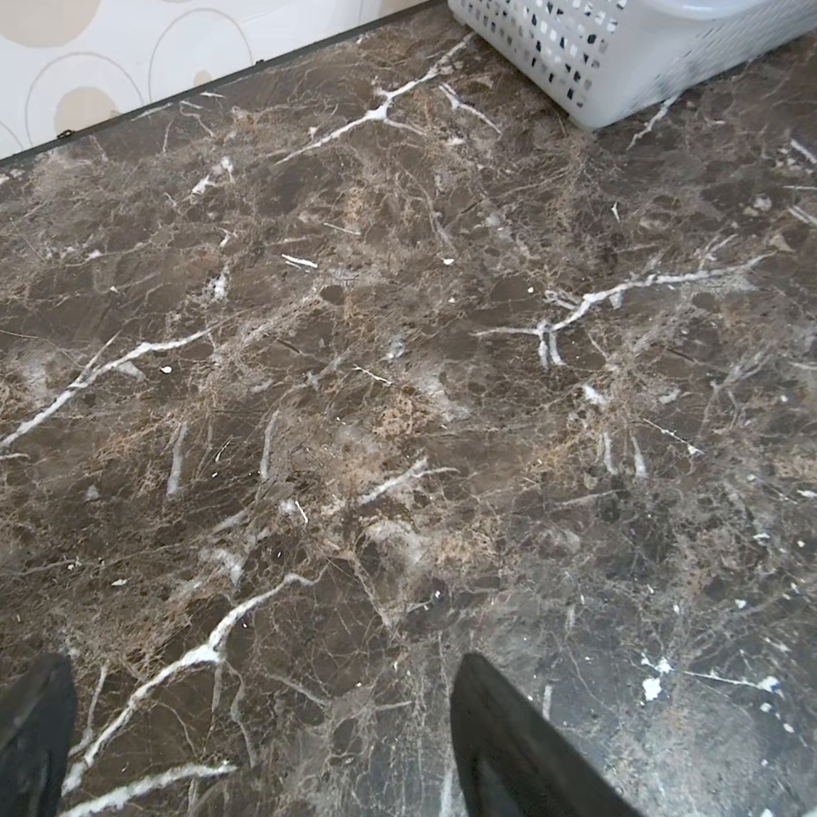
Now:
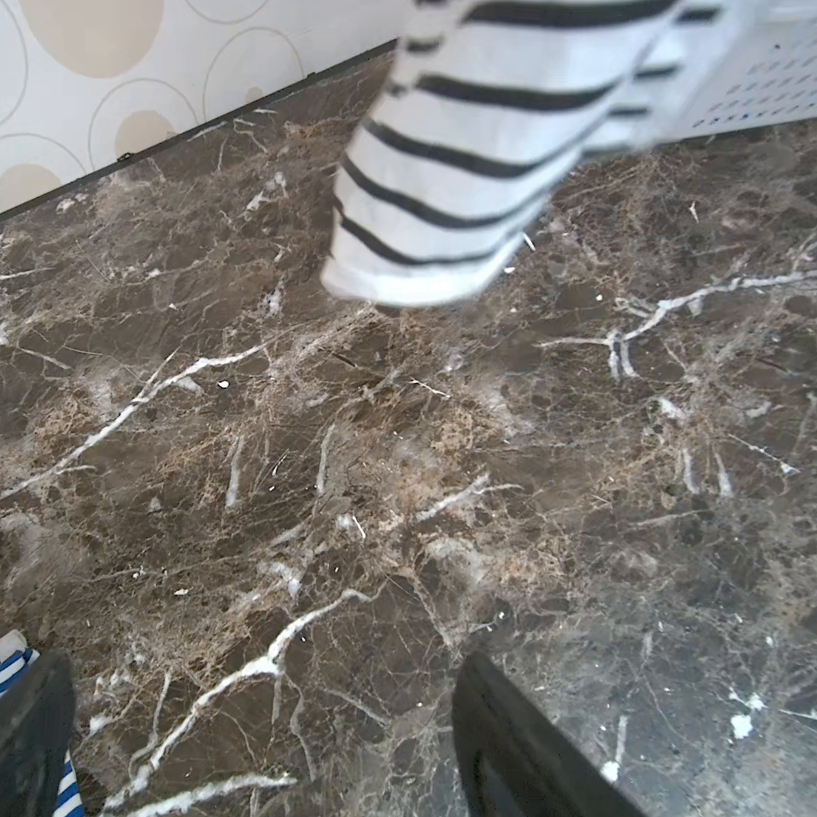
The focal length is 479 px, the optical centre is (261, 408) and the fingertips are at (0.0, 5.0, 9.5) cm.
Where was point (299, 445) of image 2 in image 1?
[243, 430]
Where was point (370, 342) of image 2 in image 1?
[315, 329]
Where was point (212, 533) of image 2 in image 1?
[152, 521]
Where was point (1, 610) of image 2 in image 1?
out of view
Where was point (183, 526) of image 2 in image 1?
[122, 515]
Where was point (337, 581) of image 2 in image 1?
[279, 566]
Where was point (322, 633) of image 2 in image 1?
[264, 619]
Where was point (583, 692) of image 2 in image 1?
[512, 664]
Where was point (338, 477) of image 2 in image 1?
[281, 462]
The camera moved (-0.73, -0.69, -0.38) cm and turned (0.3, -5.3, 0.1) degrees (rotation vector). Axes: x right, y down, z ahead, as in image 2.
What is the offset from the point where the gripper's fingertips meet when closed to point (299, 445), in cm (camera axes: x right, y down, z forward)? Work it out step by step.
Match in image 1: (243, 430)
Lens distortion: small, but non-square pixels can throw off triangulation
Depth by eye ≈ 28.9 cm
Right of the camera = (x − centre x) × depth / focal length = (299 − 261) × 28.9 / 479 = 2.3 cm
Down from the camera = (y − centre y) × depth / focal length = (445 − 408) × 28.9 / 479 = 2.2 cm
Offset = (right, down, depth) − fingertips = (2.3, 2.2, 28.9) − (0.0, 5.0, 9.5) = (2.3, -2.8, 19.4) cm
If I closed now, would that point be between the fingertips? no
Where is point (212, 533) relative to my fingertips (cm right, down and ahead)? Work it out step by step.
Match in image 1: (152, 521)
Lens distortion: small
With the camera's turn undone = (152, 521) rotated by (-0.3, 5.3, -0.1) degrees = (198, 522)
Parallax in x = 198 − 212 = -14 px
Pixels from centre = 198 − 261 = -63 px
Depth = (focal length × move right − pixels from centre × move ahead) / parallax = (479 × (-0.73) − (-63) × (-0.38)) / (-14) = (-349.67 − 23.94) / (-14) = -373.61 / (-14) = 26.7 cm
Right of the camera ≈ -2.7 cm
Down from the camera ≈ 6.5 cm
Offset = (right, down, depth) − fingertips = (-2.7, 6.5, 26.7) − (0.0, 5.0, 9.5) = (-2.7, 1.5, 17.2) cm
If I closed now, would that point be between the fingertips? no
